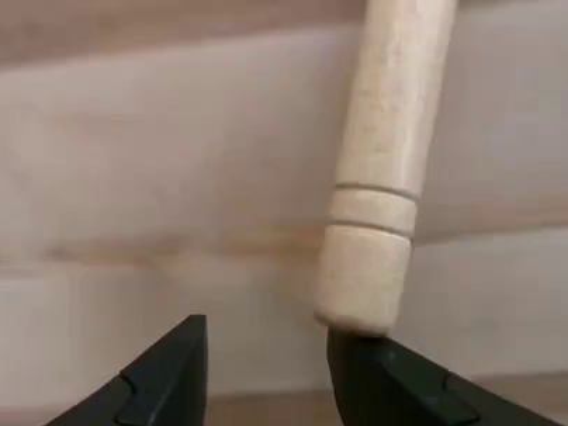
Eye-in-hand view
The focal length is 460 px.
The wooden handle sits 2 inches from the gripper's fingertips.
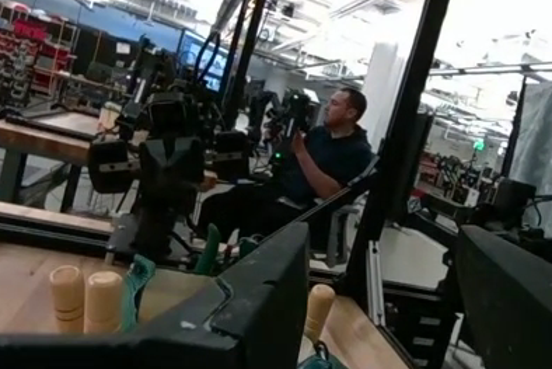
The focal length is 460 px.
The wooden handle at (105, 281) sits 7 inches from the gripper's fingertips.
